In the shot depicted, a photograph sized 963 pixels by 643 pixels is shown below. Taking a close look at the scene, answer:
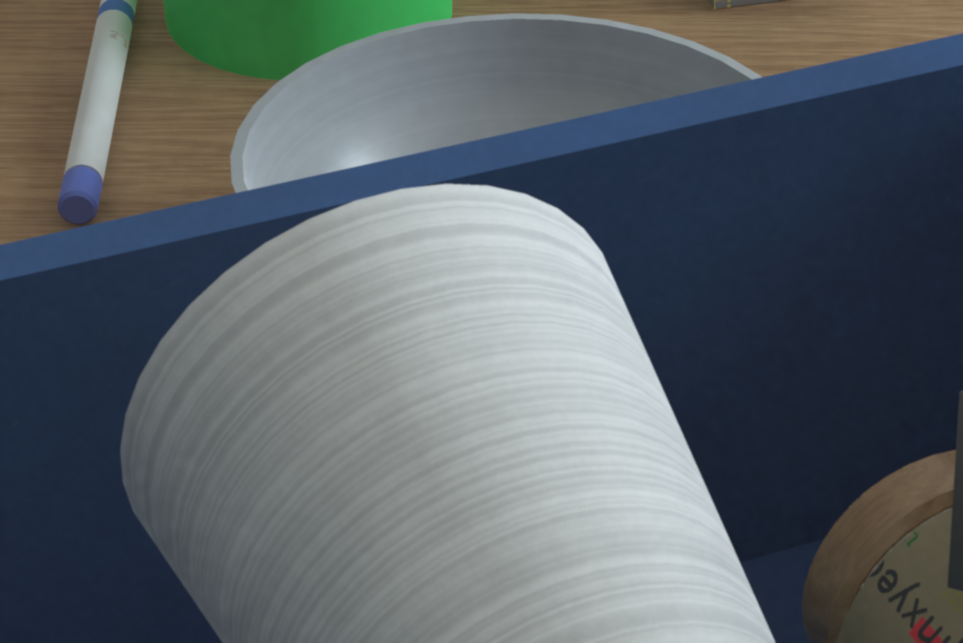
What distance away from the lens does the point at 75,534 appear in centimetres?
53.5

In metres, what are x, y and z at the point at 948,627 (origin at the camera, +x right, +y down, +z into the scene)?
(0.087, 0.057, 0.512)

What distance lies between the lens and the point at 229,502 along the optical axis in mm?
424

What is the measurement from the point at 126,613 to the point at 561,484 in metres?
0.17

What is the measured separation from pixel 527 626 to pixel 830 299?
208 millimetres

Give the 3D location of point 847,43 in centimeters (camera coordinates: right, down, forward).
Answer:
(11.0, -8.3, 81.7)

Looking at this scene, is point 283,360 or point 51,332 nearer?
point 283,360

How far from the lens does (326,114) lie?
71.4 cm

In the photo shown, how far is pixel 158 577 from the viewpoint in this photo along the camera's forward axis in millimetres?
549

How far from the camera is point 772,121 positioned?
1.800 ft

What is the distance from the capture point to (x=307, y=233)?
1.423 feet

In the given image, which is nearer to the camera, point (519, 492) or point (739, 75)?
point (519, 492)

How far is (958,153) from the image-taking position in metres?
0.57

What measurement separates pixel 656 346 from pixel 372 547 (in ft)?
0.57

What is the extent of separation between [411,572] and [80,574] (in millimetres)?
157

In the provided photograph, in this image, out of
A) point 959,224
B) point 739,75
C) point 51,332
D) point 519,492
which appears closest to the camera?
point 519,492

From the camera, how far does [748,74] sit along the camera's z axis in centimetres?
70.3

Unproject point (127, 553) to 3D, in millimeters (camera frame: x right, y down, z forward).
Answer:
(-70, 46, 542)

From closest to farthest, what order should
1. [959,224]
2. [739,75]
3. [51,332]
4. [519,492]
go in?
[519,492] → [51,332] → [959,224] → [739,75]

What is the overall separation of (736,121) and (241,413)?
0.16m

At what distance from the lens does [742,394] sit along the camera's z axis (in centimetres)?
58.5

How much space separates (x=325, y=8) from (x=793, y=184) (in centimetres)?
26.1

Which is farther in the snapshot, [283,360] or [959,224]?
[959,224]
